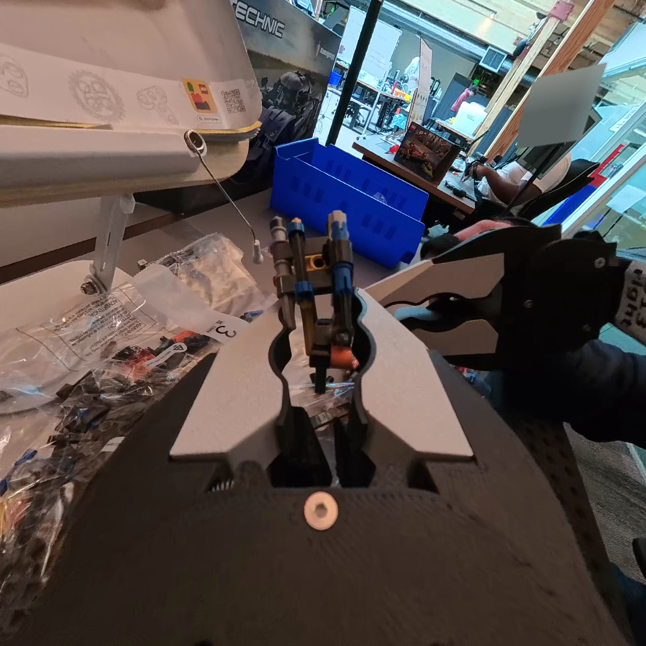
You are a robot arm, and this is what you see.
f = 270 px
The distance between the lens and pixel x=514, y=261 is 159 millimetres.
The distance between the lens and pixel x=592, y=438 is 341 millimetres.
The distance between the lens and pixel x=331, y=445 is 243 millimetres.
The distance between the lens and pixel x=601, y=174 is 3477 millimetres.
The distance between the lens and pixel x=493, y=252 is 157 millimetres.
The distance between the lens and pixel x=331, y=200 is 464 millimetres.
